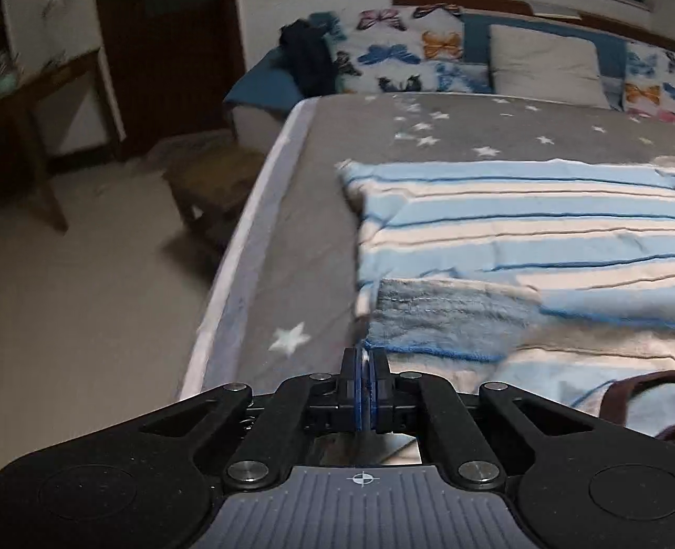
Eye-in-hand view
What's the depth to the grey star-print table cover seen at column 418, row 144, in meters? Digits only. 0.417
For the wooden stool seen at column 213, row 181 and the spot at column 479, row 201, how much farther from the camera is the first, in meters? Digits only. 0.690
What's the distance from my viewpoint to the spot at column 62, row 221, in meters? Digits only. 1.571
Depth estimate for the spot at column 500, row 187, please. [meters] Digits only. 0.302
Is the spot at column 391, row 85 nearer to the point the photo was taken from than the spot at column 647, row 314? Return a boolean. false
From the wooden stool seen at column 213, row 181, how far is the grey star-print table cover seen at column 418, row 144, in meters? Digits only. 0.704
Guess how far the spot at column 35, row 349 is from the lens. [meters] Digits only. 1.076
